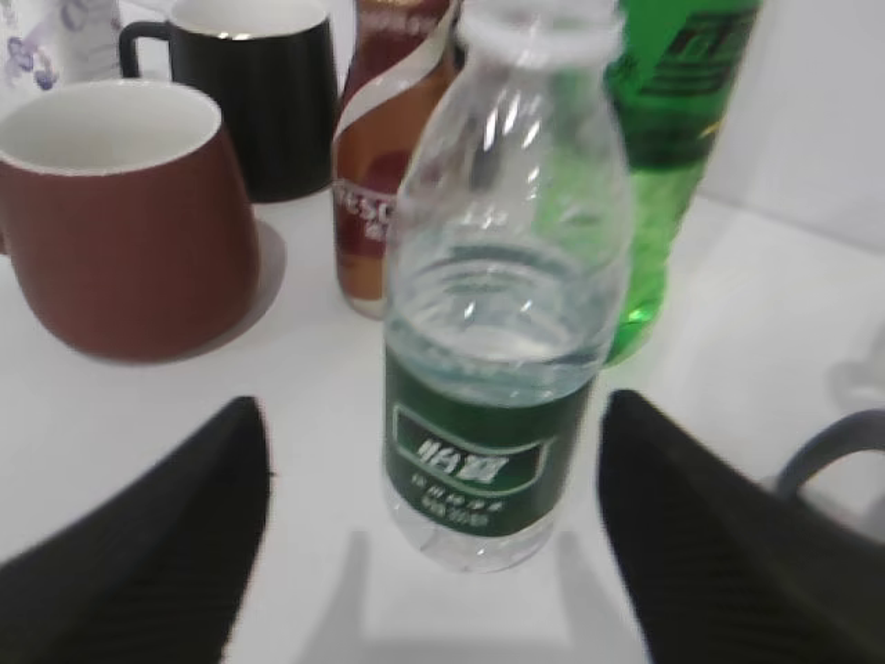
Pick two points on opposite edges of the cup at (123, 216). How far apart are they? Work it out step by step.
Physical size ≈ 11.4 cm
Opposite edges: (83, 83), (166, 358)
Size in the image = √((166 − 83)² + (358 − 83)²) = 287 px
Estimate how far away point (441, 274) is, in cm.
13.3
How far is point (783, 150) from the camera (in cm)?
37.0
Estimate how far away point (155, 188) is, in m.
0.227
